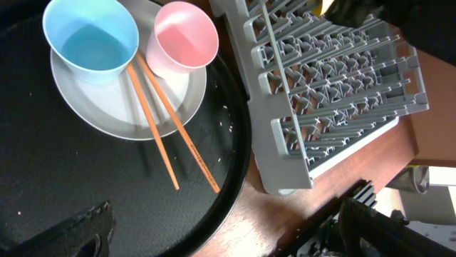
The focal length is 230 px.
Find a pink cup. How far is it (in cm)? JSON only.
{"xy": [182, 46], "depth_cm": 31.8}
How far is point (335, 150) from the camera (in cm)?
48.3
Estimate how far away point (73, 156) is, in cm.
26.6
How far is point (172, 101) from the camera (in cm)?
33.2
